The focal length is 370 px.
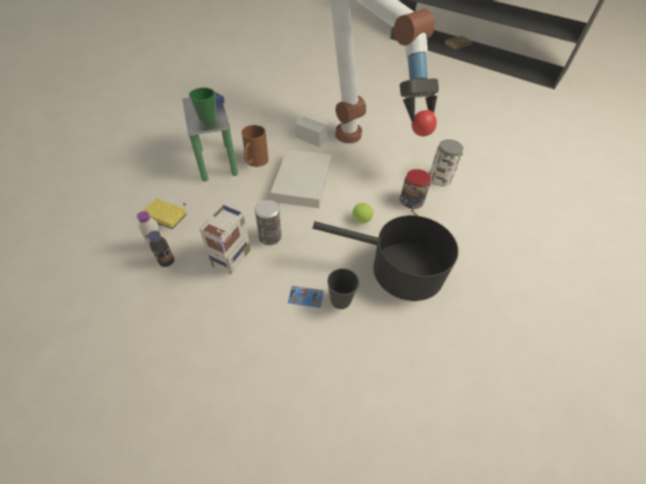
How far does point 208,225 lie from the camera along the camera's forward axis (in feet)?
2.941

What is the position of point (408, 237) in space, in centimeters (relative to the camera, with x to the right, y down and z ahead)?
(24.1, -1.3, 105.4)

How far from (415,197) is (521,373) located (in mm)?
543

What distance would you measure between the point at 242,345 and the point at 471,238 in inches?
28.02

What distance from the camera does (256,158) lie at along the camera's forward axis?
1.253 metres

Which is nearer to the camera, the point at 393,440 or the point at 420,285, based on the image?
the point at 393,440

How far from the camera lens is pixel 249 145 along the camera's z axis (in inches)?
47.79

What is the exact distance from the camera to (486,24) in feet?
7.094

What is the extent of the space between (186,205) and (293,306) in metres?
0.493

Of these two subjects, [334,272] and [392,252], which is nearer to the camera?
[334,272]

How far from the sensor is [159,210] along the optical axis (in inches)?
43.34

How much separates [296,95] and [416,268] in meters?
0.980

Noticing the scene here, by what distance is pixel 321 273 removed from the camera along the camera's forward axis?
1.001m

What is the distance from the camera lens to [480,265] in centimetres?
103.4

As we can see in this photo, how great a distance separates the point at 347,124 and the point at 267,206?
535 mm

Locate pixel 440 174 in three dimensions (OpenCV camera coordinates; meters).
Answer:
(0.379, -0.216, 1.202)

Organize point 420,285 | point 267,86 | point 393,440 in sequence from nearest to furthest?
point 393,440
point 420,285
point 267,86

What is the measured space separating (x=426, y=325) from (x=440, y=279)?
0.118m

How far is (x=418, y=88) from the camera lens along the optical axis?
1032mm

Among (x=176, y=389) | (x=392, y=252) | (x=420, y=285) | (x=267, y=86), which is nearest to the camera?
(x=176, y=389)

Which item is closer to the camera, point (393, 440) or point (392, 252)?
point (393, 440)

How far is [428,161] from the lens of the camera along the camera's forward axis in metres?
1.325

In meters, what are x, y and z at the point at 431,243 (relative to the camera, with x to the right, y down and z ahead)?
(0.301, 0.004, 1.033)
